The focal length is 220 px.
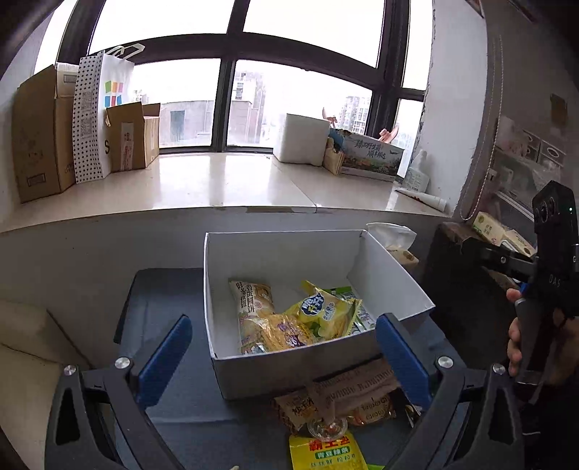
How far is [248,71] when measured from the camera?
668 millimetres

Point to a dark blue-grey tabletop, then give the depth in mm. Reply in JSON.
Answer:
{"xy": [181, 397], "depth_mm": 216}

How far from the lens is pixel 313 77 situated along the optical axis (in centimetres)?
74.7

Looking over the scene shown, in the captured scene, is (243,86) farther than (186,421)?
Yes

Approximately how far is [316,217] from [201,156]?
51.5 cm

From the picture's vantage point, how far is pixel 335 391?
21.3cm

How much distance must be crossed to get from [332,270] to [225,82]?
2.595 ft

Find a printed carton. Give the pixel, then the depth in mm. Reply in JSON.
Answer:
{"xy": [372, 155], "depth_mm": 738}

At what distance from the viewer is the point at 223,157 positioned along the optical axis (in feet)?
2.39

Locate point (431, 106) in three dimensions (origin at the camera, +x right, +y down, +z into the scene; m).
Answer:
(0.573, -0.565, 0.594)

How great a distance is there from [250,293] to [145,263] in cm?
23.9

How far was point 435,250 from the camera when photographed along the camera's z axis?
26.63 inches

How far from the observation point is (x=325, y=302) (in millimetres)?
327

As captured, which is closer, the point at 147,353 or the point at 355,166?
the point at 147,353

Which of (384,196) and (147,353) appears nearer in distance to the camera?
(147,353)

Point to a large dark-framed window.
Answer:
[228, 72]

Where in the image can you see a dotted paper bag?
[97, 115]

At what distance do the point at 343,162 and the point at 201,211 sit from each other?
0.56m

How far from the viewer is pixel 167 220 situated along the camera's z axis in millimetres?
358

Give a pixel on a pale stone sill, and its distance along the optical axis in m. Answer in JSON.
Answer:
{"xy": [217, 184], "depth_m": 0.477}

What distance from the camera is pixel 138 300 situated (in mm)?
329

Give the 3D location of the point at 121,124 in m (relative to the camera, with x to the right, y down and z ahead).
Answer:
(-0.481, -0.368, 0.438)

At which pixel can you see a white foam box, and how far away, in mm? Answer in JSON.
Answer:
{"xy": [300, 137], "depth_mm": 700}
